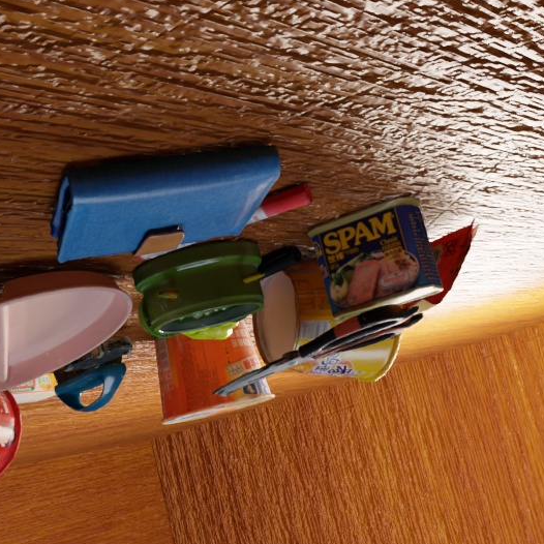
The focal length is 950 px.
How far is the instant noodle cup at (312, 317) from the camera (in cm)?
96.2
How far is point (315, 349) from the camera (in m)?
0.876
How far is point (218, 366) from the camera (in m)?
1.174
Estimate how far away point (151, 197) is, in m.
0.580
